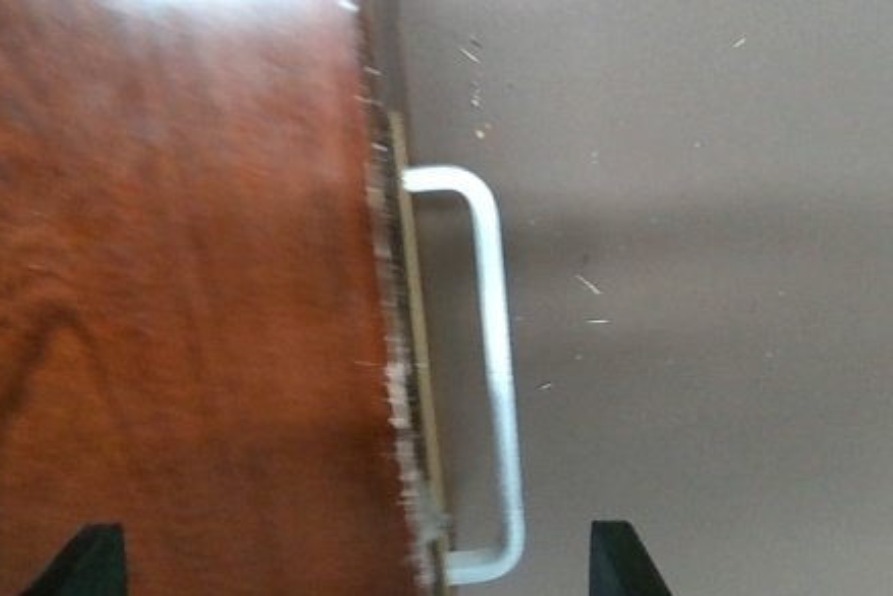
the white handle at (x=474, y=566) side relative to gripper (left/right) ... right
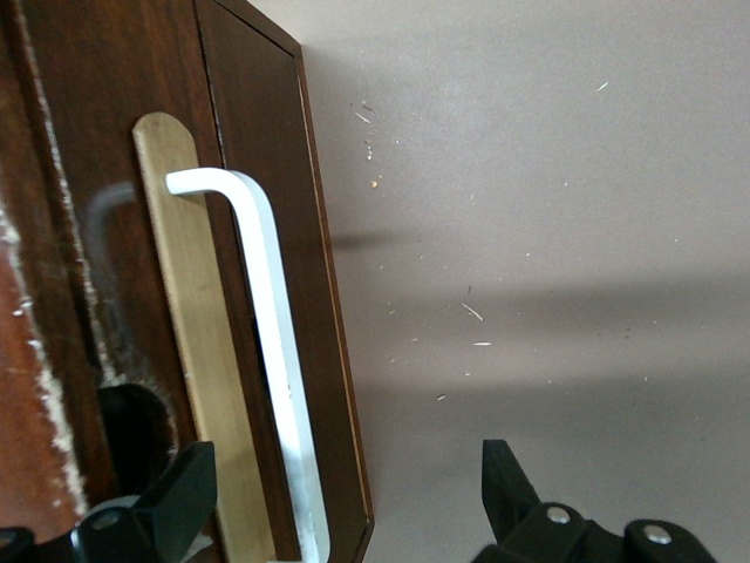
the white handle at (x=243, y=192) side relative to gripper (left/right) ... left
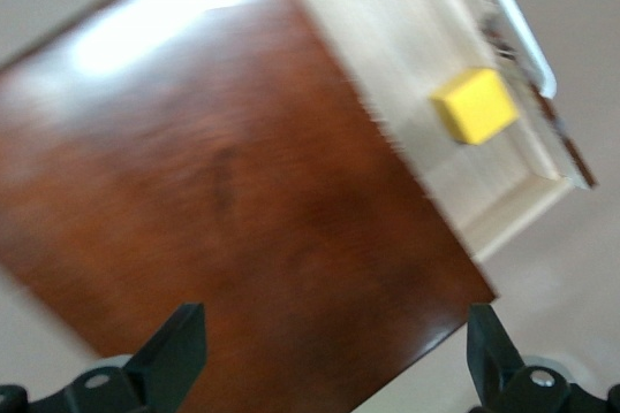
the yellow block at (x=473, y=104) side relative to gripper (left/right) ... right
